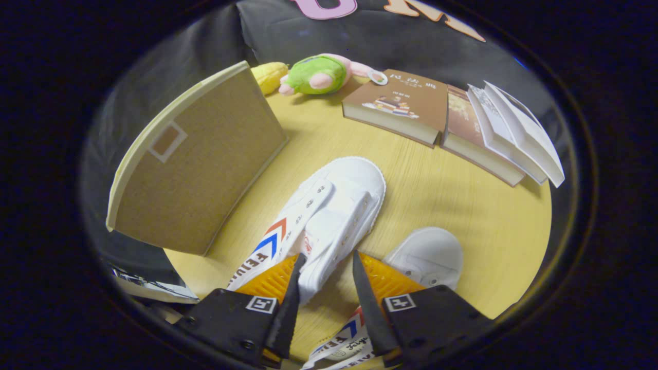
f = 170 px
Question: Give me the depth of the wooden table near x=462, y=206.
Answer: 17.4 centimetres, roughly.

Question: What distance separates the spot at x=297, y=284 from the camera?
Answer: The depth is 10.2 centimetres.

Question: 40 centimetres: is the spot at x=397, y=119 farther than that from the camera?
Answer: No

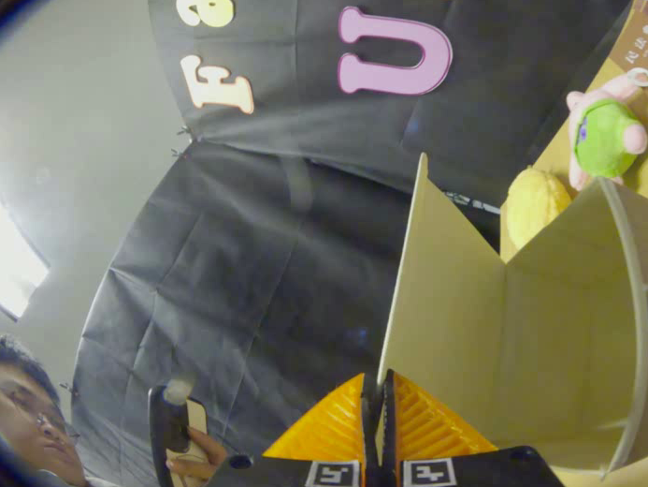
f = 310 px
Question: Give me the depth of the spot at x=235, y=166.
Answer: 126.8 centimetres, roughly.

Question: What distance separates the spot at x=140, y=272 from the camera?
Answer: The depth is 106.9 centimetres.

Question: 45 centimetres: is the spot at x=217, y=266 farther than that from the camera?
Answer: Yes

